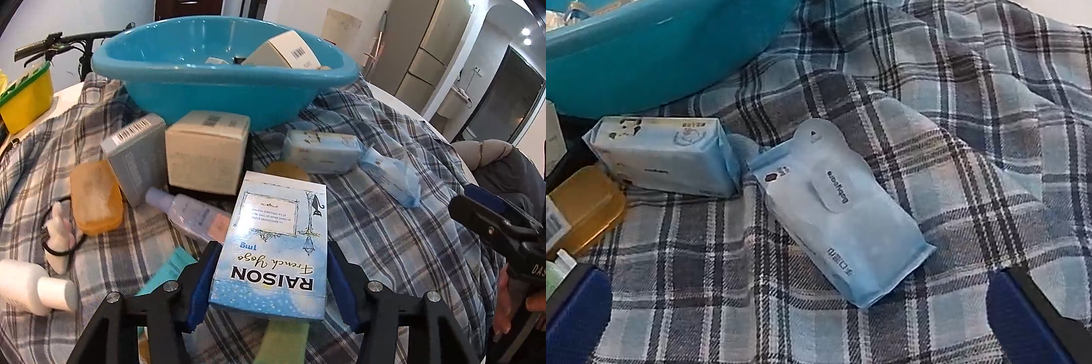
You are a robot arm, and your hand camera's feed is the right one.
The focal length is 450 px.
**Question:** Do you know how wide the blue wipes pack at pixel (842, 214) is? Tell me briefly.
**Answer:** roughly 1.6 in

